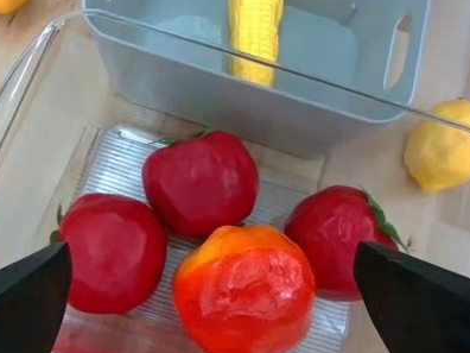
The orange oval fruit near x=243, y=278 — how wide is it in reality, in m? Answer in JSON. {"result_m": 0.070}
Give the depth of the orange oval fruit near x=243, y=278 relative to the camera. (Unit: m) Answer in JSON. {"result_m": 0.184}
